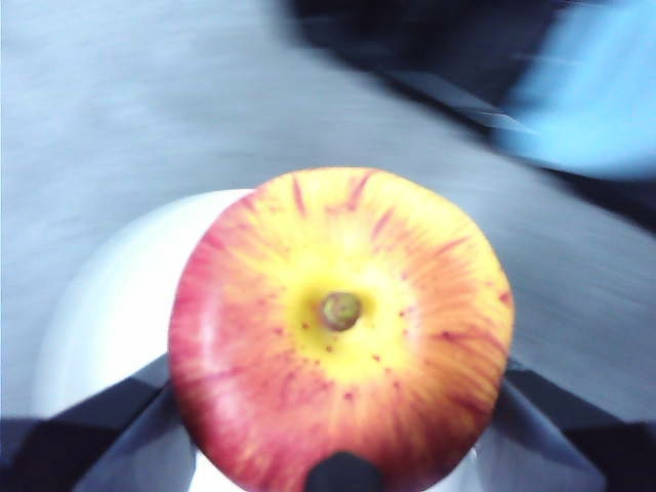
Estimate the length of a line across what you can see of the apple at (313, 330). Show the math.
True size ≈ 7.2 cm
Edges: (169, 330), (511, 330)
Size in the image = 511 - 169 = 342 px
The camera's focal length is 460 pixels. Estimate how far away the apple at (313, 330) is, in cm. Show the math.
Distance = focal length * true size / size in the image = 460 * 7.2 / 342 = 9.7 cm
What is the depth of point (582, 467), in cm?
9.0
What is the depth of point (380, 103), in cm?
30.0
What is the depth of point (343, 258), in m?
0.095
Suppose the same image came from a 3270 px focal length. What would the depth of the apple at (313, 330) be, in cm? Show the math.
Distance = focal length * true size / size in the image = 3270 * 7.2 / 342 = 68.8 cm
